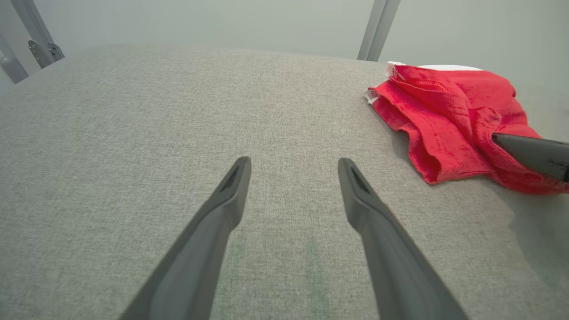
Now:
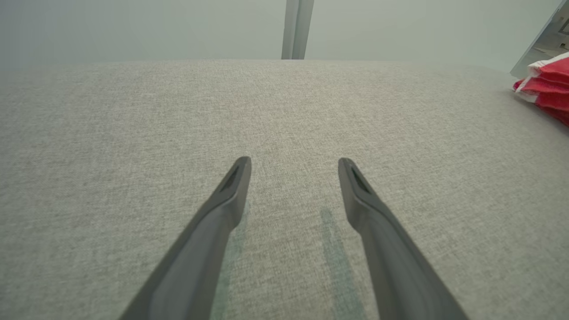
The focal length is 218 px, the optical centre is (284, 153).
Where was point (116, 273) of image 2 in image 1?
[283, 143]
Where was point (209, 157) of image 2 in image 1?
[320, 107]
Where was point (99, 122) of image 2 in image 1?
[258, 81]
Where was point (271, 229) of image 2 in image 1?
[355, 144]
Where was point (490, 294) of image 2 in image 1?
[482, 203]
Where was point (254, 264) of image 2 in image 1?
[346, 154]
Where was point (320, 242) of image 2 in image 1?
[382, 155]
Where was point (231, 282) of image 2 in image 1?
[335, 158]
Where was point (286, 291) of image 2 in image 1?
[362, 167]
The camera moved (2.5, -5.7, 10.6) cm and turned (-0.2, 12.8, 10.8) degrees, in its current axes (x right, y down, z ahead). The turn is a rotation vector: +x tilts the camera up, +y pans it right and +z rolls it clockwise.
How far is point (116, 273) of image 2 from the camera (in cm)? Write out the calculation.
Same point in image 1: (283, 143)
Lens distortion: too large to triangulate
Estimated depth ≈ 8.9 cm
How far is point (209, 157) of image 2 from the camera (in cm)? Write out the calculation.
Same point in image 1: (320, 107)
Lens distortion: small
Corrected for the turn = (320, 107) rotated by (0.2, -12.8, -10.8) degrees = (262, 105)
Shift in x = 262 - 209 = 53 px
Pixels from centre = 262 - 284 = -22 px
Depth = (focal length × move right - pixels from centre × move ahead) / shift = (218 × 2.5 - (-22) × 10.6) / 53 = (545 - (-233.2)) / 53 = 778.2 / 53 = 14.7 cm
